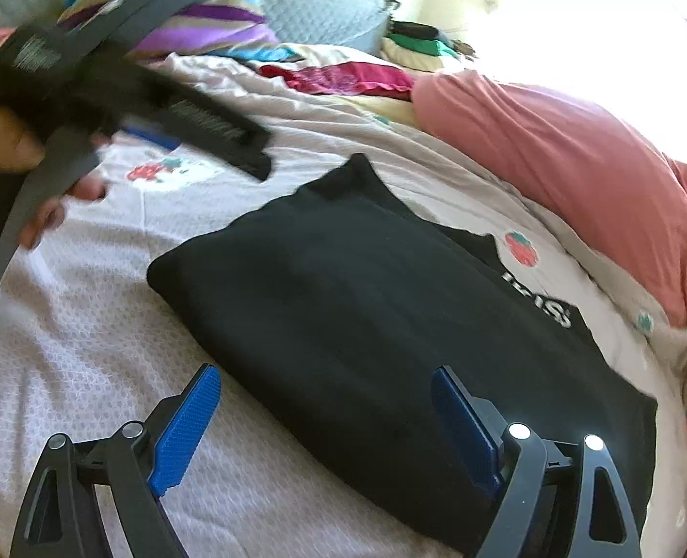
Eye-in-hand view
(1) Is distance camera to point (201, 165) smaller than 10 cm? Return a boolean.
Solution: False
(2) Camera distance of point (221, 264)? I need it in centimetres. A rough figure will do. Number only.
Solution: 15
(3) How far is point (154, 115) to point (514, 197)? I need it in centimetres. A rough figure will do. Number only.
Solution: 51
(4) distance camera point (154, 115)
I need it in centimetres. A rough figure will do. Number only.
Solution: 8
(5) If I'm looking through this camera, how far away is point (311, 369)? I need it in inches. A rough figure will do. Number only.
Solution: 5
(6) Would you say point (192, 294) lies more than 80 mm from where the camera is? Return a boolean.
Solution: True
